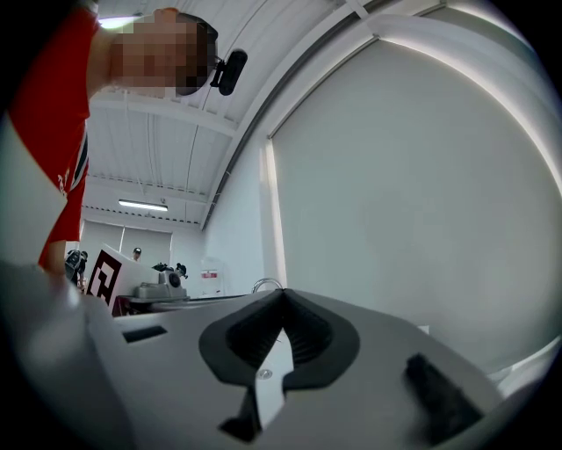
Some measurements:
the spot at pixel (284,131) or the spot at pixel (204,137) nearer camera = spot at pixel (284,131)
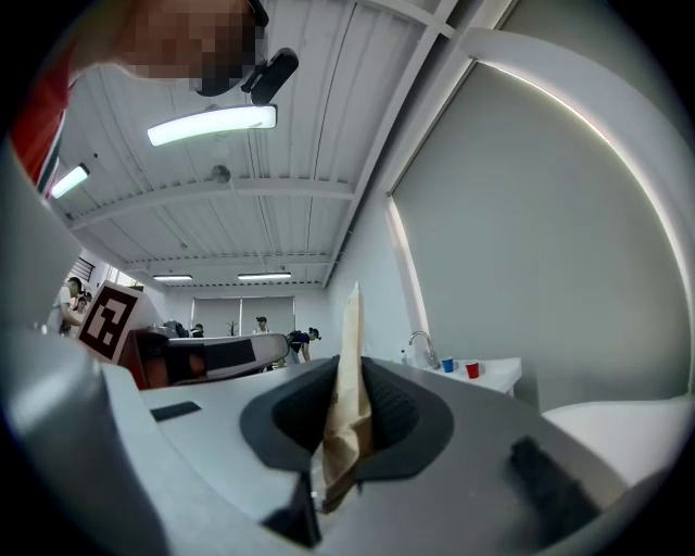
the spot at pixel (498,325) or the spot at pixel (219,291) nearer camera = spot at pixel (498,325)
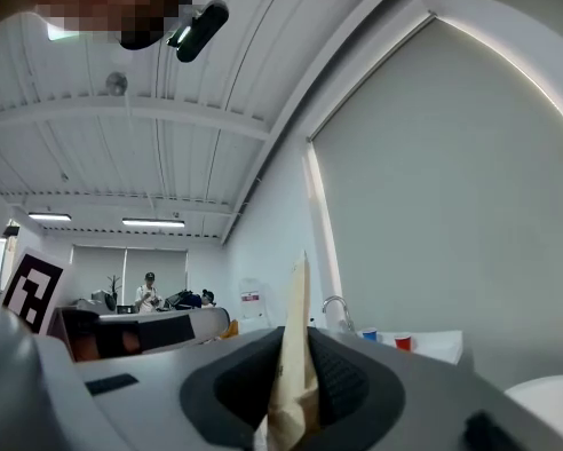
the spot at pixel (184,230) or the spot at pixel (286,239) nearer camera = spot at pixel (286,239)
